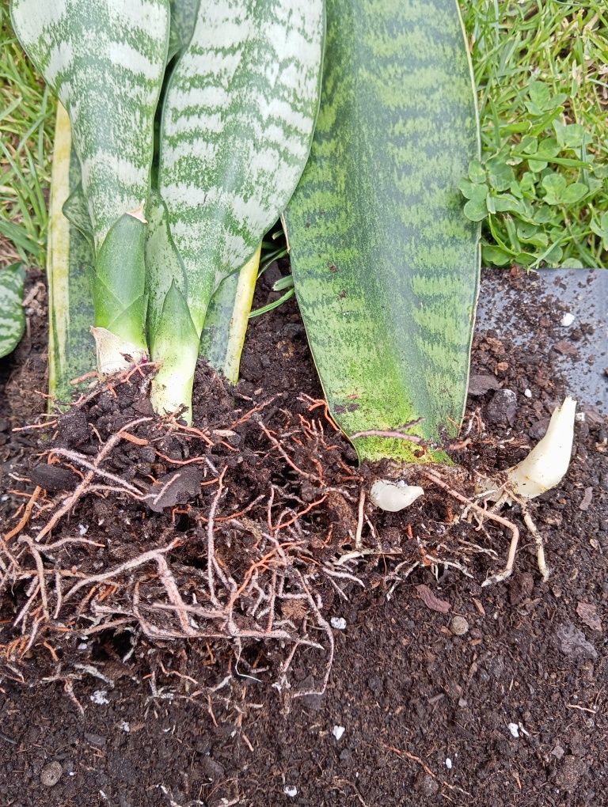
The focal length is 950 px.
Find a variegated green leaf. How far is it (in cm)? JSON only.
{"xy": [66, 274], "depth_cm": 34.5}
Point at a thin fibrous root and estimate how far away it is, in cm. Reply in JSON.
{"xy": [490, 517], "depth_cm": 32.5}
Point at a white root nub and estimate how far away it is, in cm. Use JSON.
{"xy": [546, 456], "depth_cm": 31.3}
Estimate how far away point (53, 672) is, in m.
0.321
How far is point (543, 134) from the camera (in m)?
0.390
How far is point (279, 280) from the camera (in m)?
0.372
